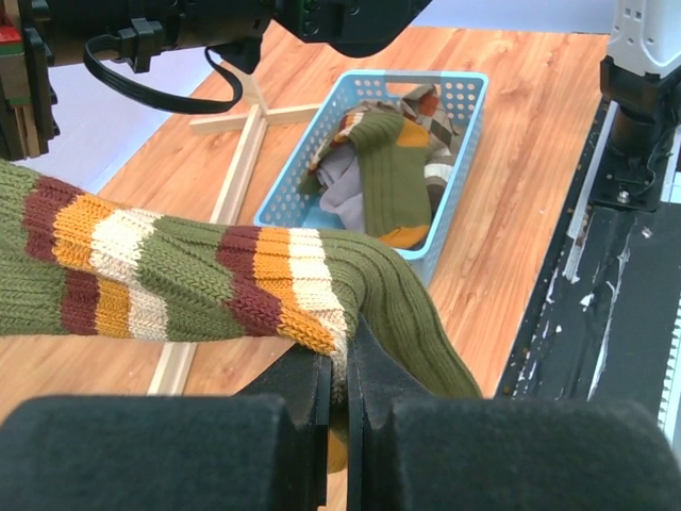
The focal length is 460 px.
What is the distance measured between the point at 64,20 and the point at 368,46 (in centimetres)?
13.7

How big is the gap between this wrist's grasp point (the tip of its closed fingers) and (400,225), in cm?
36.6

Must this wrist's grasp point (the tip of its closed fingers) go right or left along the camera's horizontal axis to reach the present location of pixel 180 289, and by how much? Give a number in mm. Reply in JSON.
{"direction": "left", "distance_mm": 36}

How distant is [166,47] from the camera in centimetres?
20.0

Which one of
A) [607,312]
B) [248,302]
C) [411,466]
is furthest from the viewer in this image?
[607,312]

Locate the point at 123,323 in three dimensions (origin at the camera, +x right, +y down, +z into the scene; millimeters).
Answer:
(-49, 15, 104)

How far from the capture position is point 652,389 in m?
0.402

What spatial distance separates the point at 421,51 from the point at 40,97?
2.430 feet

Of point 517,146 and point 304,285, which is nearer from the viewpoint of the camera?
point 304,285

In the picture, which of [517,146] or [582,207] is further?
[517,146]

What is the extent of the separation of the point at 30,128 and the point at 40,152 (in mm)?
19

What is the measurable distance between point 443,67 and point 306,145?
1.006ft

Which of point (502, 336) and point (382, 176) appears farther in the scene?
point (382, 176)

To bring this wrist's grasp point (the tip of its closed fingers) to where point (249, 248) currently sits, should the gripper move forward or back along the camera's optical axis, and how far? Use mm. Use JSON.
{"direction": "back", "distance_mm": 32}

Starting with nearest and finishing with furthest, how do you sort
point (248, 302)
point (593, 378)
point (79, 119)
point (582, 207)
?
point (248, 302) < point (593, 378) < point (582, 207) < point (79, 119)

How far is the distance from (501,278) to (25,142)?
0.452 metres

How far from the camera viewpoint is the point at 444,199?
18.94 inches

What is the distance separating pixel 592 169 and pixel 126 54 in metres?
0.542

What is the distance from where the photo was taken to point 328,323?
10.9 cm

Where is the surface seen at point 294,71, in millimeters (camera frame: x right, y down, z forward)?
(-85, -339, 850)

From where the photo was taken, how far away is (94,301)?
102 millimetres

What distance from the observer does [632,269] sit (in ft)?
1.546

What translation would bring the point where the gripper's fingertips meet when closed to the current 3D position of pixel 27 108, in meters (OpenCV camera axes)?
(-0.109, -0.071, 0.010)

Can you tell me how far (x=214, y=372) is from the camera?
1.734ft

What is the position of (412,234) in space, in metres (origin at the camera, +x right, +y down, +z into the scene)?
(0.077, -0.022, 0.492)

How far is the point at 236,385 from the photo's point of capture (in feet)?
1.679

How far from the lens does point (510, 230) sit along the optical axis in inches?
21.16
